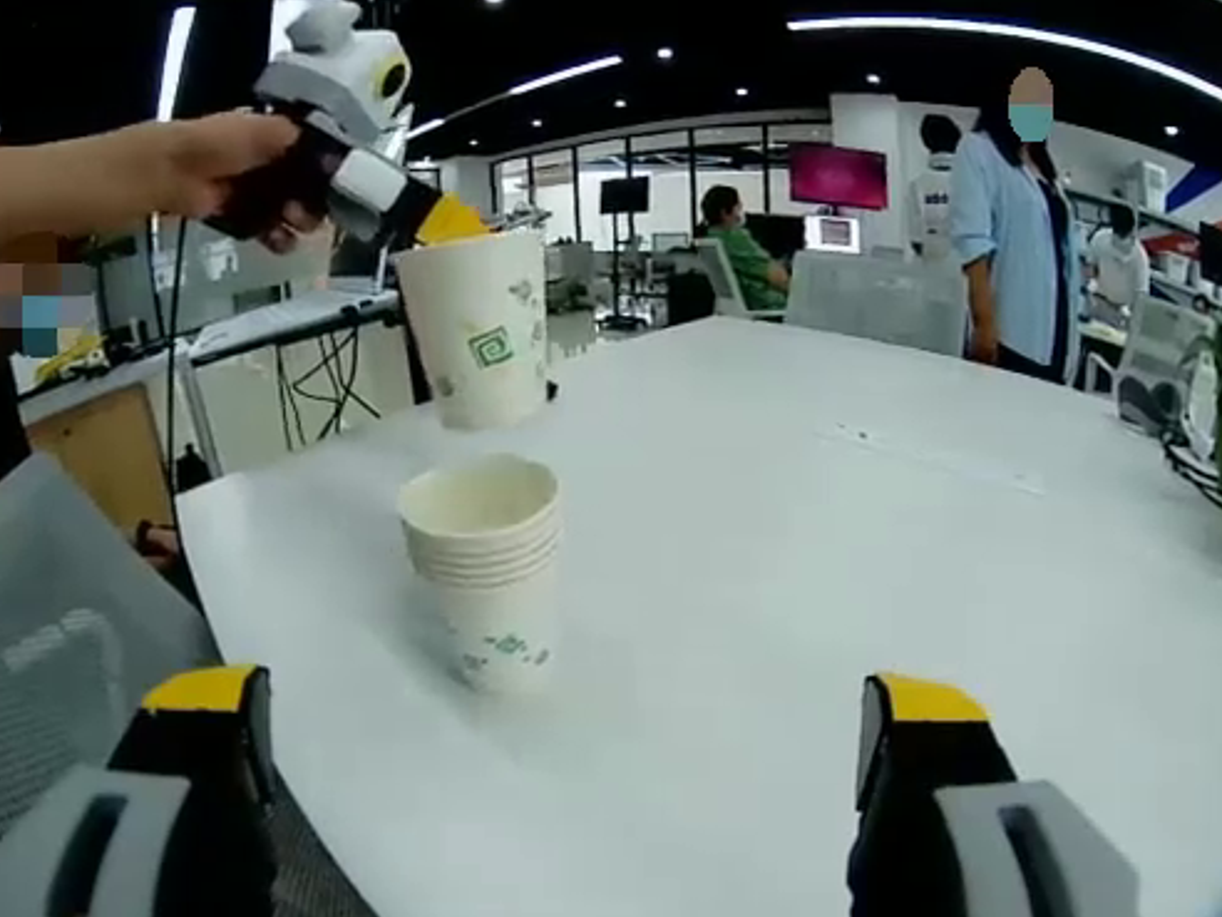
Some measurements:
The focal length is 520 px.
> I'm about to grab the cup at (x=473, y=291). How wide is it? (in centimeters)
5.7 centimetres.
> Where along the depth axis is the cup at (x=473, y=291), counting from the camera? (in centimeters)
20.6 centimetres.
